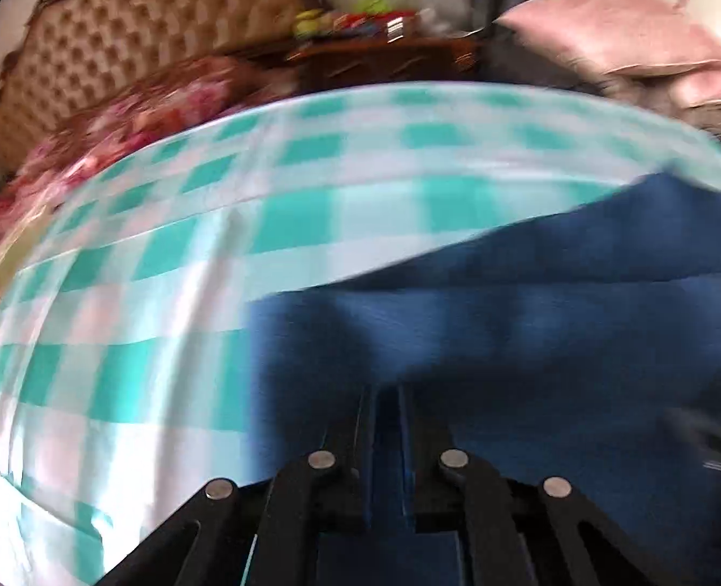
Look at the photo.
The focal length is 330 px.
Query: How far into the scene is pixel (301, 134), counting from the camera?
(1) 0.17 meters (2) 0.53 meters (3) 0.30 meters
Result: (3) 0.30 meters
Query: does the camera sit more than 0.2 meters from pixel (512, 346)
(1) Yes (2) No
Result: (2) No
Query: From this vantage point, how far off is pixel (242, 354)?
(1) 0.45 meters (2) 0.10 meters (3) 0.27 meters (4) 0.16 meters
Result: (4) 0.16 meters
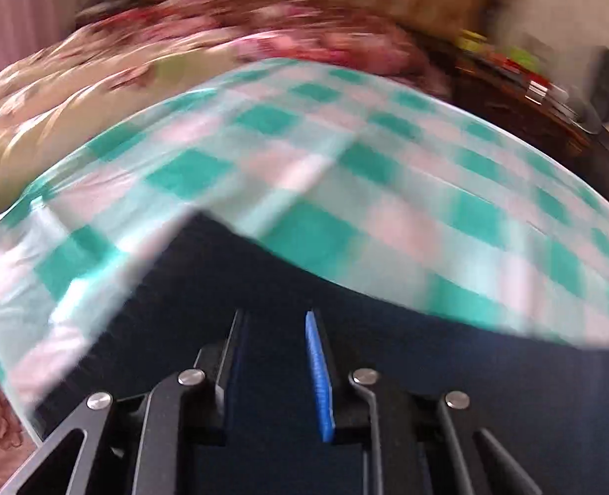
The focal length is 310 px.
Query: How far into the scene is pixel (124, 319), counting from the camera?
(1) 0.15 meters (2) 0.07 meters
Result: (1) 0.15 meters
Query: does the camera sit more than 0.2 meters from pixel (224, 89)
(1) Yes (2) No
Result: (1) Yes
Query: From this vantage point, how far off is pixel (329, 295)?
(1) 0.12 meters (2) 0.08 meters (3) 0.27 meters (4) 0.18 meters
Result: (4) 0.18 meters
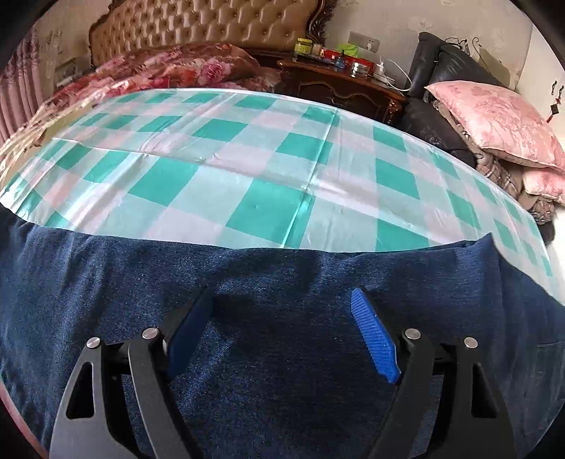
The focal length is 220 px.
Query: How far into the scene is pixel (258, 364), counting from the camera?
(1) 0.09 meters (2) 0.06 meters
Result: (1) 0.09 meters
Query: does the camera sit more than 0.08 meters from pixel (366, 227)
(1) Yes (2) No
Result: (1) Yes
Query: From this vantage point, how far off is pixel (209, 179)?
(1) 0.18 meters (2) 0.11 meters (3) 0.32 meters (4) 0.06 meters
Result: (1) 0.18 meters
